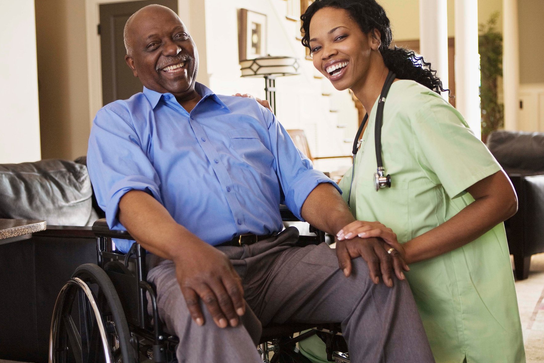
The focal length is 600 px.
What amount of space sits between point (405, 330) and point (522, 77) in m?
9.11

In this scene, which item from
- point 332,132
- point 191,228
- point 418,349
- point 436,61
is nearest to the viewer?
point 418,349

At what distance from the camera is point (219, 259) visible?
3.89 ft

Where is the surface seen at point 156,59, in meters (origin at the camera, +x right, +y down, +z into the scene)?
(-0.32, -0.34, 1.68)

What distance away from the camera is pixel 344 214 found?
1484 mm

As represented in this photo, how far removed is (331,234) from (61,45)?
16.2ft

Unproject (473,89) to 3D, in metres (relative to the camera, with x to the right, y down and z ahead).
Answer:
(1.80, -0.83, 5.34)

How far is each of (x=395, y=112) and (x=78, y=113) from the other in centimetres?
481

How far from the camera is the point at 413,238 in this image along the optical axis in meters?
1.36

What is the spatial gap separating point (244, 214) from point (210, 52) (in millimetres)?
3923

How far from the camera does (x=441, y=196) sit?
4.63 feet

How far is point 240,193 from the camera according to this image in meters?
1.56

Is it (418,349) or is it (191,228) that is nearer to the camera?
(418,349)

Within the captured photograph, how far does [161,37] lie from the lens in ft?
5.48

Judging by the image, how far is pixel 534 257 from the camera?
14.3 ft

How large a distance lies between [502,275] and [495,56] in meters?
8.39

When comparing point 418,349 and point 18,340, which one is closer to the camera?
point 418,349

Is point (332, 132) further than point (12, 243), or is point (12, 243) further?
point (332, 132)

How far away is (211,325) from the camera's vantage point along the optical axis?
3.73 ft

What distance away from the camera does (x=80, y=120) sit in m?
5.70

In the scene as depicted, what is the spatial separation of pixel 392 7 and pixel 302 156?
855 centimetres

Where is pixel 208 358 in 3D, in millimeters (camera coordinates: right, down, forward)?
(-115, 323, 1118)

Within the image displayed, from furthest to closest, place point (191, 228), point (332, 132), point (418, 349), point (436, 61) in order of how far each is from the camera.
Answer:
point (332, 132)
point (436, 61)
point (191, 228)
point (418, 349)
